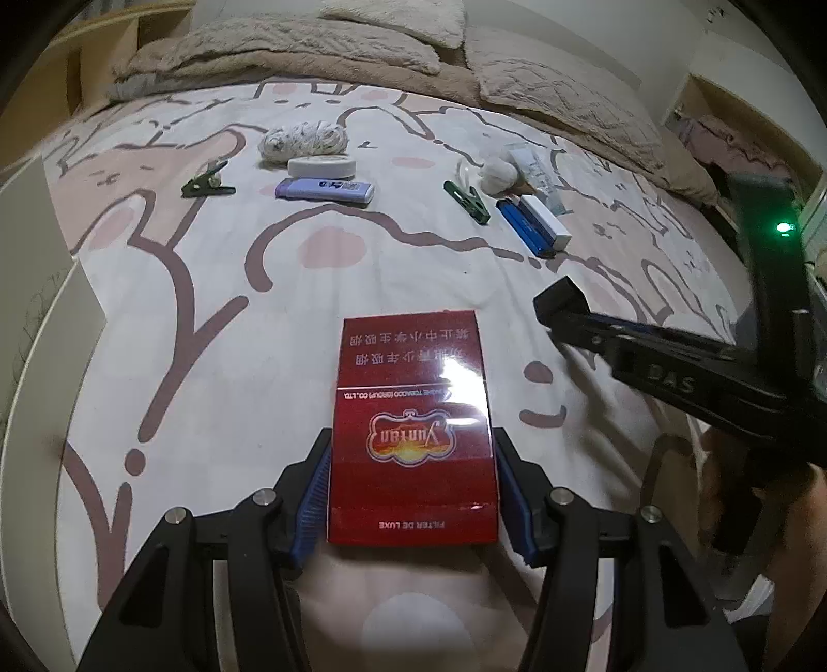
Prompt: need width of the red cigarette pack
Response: It's about 5.4 cm across.

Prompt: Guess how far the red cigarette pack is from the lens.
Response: 11.1 cm or so.

